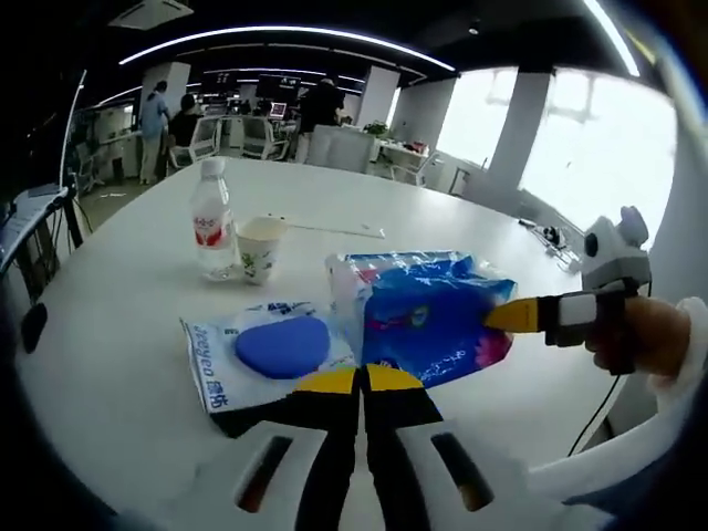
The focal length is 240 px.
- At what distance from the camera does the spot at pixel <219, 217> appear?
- 250 millimetres.
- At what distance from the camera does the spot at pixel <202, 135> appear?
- 2269 millimetres.
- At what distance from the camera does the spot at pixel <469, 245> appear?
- 642 millimetres.
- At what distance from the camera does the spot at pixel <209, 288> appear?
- 287 millimetres.
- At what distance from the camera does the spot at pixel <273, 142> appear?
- 2409 millimetres.
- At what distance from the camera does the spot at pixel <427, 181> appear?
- 3152 millimetres.
